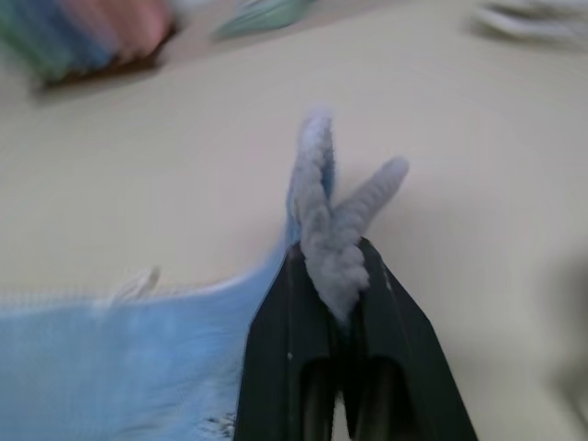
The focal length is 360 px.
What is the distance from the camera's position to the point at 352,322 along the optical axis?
6.4 cm

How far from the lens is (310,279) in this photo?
0.068 meters

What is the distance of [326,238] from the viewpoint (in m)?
0.074

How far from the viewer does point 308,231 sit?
0.246 ft

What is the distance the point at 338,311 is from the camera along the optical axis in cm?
6.5

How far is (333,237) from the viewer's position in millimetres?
75

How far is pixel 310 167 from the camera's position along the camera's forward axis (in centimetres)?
8.7

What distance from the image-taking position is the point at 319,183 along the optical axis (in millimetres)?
83
